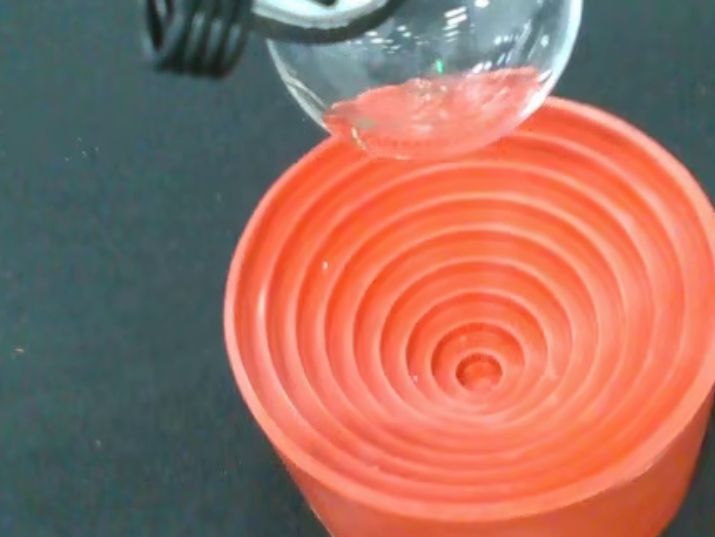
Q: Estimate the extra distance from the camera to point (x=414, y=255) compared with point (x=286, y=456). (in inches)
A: 1.6 inches
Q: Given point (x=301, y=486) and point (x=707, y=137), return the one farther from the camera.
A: Point (x=707, y=137)
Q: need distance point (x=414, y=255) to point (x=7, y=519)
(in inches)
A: 4.4 inches
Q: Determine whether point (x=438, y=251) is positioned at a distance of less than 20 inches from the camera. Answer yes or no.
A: Yes
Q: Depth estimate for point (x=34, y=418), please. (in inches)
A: 9.8 inches
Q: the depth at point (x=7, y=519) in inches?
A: 9.3 inches
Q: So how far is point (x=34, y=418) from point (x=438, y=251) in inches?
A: 4.3 inches
